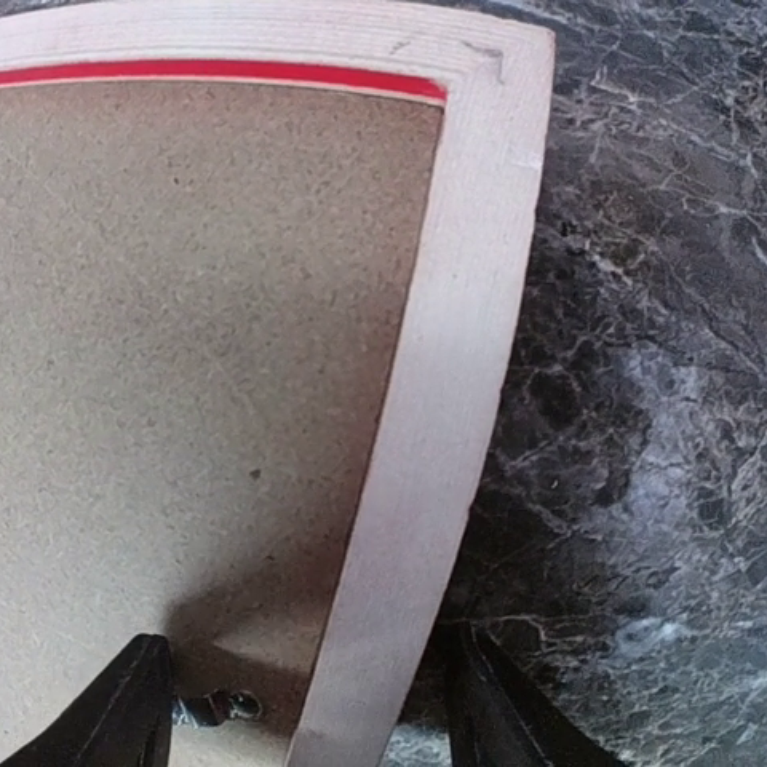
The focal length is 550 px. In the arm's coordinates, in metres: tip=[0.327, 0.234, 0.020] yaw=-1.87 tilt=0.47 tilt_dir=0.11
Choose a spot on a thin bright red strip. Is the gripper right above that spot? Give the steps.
Thin bright red strip: pixel (349, 79)
Where the gripper would land: (310, 662)
Offset right in the picture: about 0.009 m
Offset up in the picture: about 0.107 m
Picture right, in the arm's axes = (cos(yaw), sin(yaw)) = (cos(-1.87), sin(-1.87)) = (-0.295, -0.956)
Picture up, in the arm's axes = (-sin(yaw), cos(yaw)) = (0.956, -0.295)
Move = offset right * picture right + offset up * picture up = 0.009 * (-0.295, -0.956) + 0.107 * (0.956, -0.295) = (0.100, -0.040) m
Target = tip + move = (0.327, 0.234) + (0.100, -0.040) = (0.427, 0.194) m
Distance to move = sqrt(0.100^2 + (-0.040)^2) = 0.108 m
Lined up (within 0.02 m)? 0.108 >= 0.02, so no
